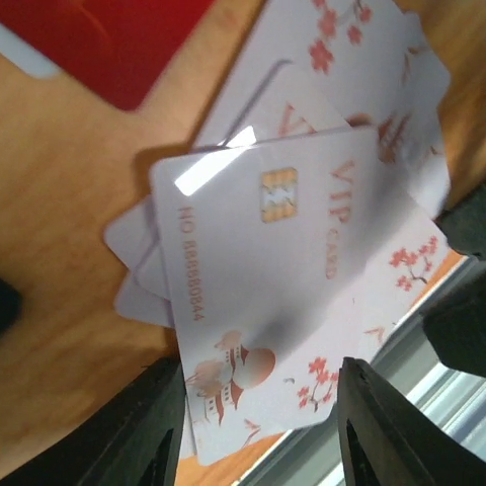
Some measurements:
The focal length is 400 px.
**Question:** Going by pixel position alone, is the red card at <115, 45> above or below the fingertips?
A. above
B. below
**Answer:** A. above

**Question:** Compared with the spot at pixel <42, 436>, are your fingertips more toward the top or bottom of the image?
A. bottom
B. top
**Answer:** B. top

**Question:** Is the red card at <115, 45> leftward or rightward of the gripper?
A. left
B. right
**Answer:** A. left

